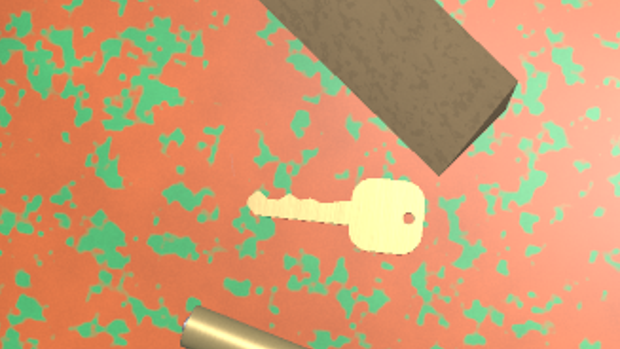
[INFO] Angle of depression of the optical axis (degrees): 82 deg
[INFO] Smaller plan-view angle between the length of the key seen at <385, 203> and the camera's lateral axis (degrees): 7 deg
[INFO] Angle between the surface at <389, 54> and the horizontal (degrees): 57 deg
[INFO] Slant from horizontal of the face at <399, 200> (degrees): 0 deg
